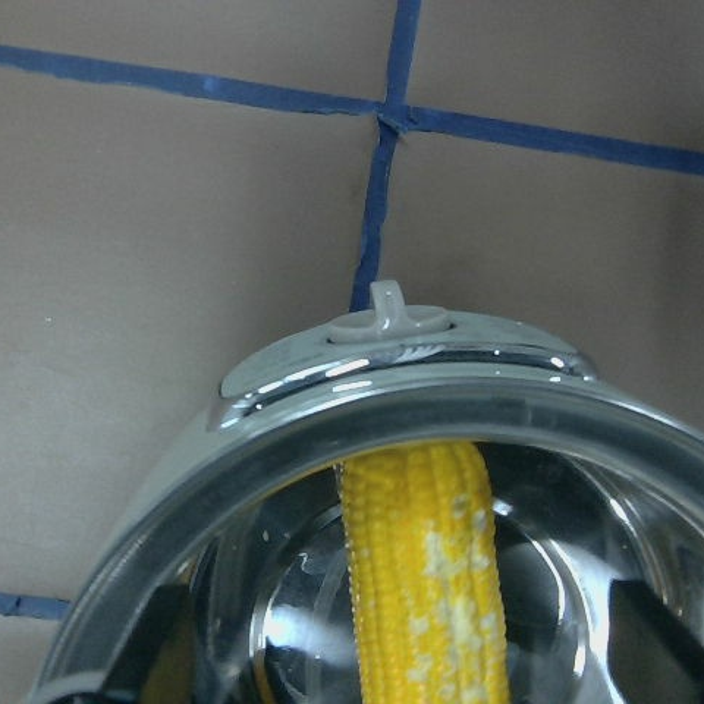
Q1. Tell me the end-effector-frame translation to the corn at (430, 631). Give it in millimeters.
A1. right: 16, then down: 37, then forward: 53

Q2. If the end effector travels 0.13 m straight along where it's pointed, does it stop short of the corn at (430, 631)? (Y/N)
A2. N

